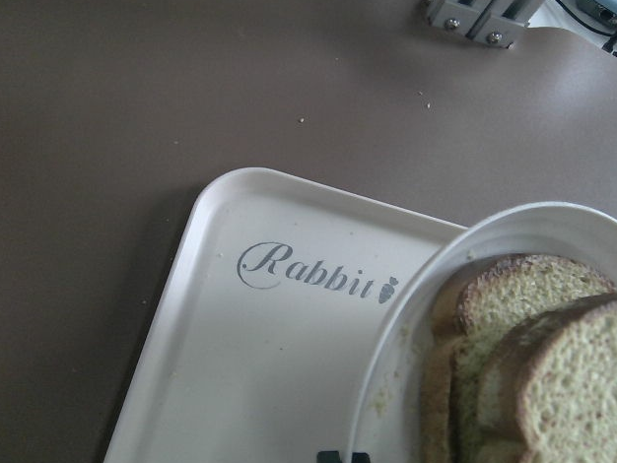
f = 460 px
What is the direct line distance between the surface at (118, 371) and the surface at (511, 414)? Reply in plain English.
Answer: roughly 16.6 cm
From the camera, how far is the surface at (191, 308)? Reply in plain English.
Answer: 22.6 cm from the camera.
Find the distance between the surface at (49, 36) and the camera. Reply in plain English.
Answer: Somewhere near 26.2 cm.
is the surface at (511, 414) closer than 6 cm to the camera
Answer: no
